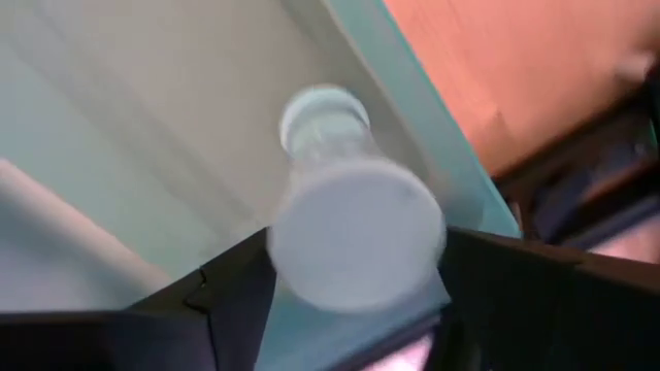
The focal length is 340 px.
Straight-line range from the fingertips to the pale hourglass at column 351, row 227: 1.1 inches.
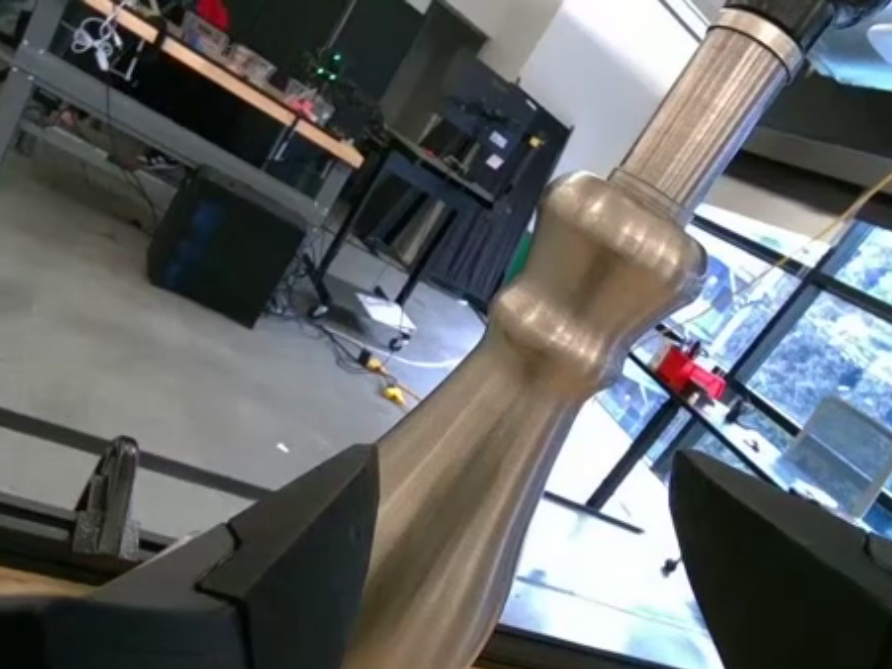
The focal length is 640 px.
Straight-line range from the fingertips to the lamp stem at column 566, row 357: 1.4 inches.
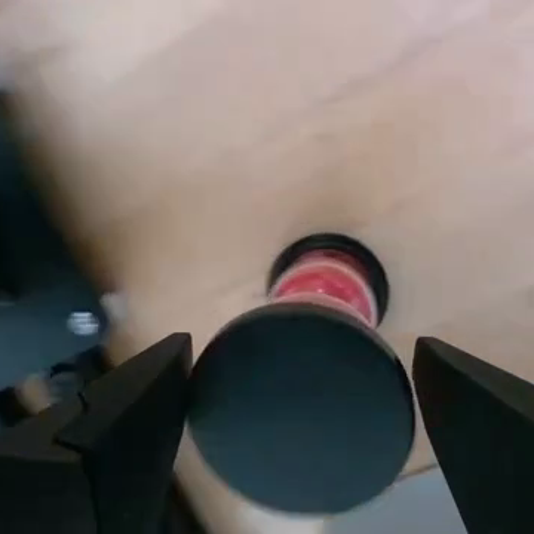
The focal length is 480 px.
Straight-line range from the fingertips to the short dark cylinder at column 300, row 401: 0.5 inches.
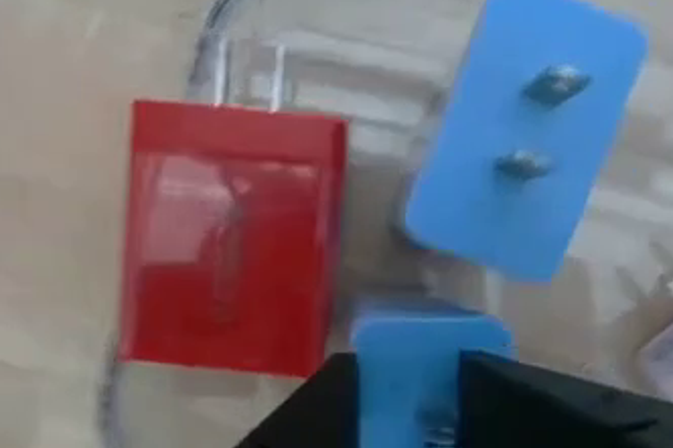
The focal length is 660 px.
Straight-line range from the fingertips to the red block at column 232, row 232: 2.0 inches.
